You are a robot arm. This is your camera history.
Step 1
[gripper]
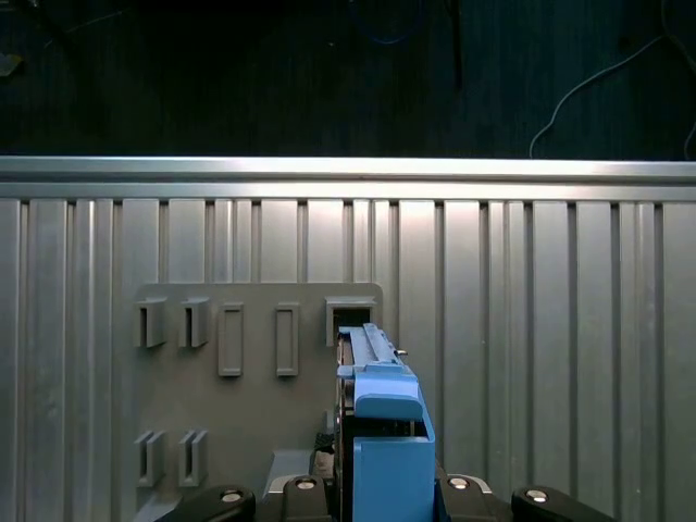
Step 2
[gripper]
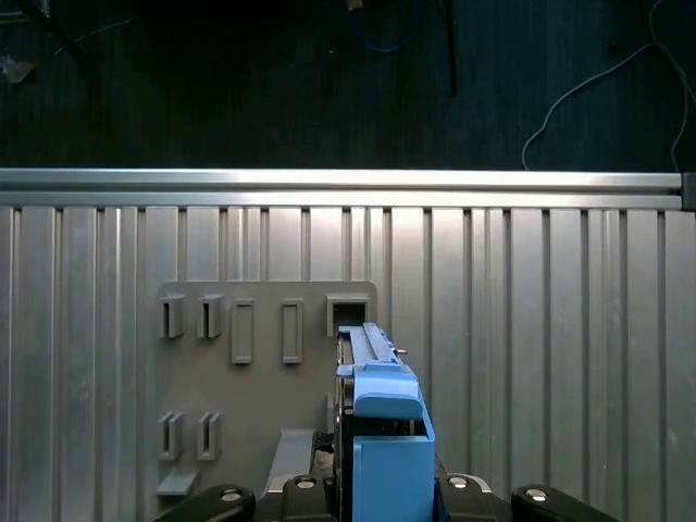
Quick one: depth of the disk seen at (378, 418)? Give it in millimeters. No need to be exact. Roughly 107mm.
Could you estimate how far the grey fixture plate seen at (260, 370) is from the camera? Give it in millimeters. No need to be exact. That's 405mm.
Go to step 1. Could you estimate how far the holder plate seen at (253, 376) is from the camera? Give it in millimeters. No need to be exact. About 359mm.
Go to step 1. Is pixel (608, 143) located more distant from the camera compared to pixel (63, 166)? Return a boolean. True
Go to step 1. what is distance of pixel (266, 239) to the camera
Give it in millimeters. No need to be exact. That's 369mm.
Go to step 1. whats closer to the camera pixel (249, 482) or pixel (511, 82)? Pretty sure it's pixel (249, 482).
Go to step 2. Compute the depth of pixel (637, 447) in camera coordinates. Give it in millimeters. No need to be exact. About 424mm from the camera.
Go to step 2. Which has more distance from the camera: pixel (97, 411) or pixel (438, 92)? That would be pixel (438, 92).
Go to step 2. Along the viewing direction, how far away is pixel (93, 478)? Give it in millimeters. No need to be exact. About 408mm from the camera.
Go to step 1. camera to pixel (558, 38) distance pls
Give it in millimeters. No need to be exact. Pixel (558, 38) sits about 1201mm away.
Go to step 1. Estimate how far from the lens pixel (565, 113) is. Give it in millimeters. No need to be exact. I'd say 1196mm.
